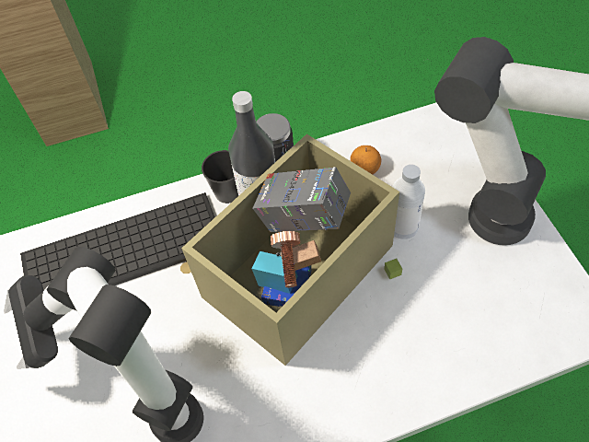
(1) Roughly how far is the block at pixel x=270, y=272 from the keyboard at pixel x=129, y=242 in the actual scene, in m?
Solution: 0.298 metres
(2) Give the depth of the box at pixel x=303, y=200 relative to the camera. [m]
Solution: 0.980 metres
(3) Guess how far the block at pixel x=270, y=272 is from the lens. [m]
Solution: 1.062 metres
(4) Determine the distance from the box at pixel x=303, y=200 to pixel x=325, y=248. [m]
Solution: 0.215 metres
